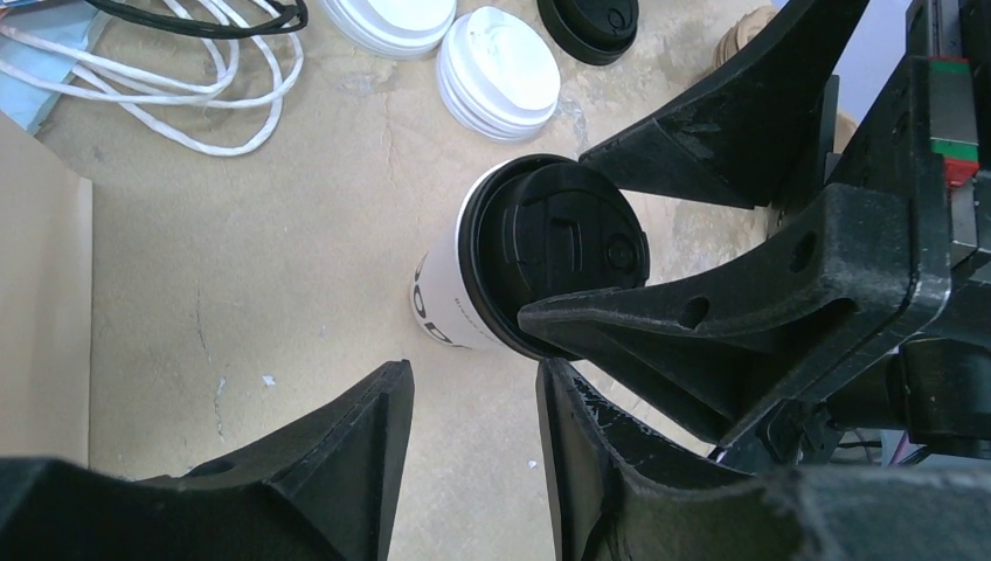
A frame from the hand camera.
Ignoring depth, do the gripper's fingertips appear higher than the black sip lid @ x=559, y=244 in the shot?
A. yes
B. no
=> B.
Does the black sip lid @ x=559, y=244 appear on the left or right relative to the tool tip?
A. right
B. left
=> A.
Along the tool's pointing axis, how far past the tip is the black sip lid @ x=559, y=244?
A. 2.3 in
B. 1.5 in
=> A.
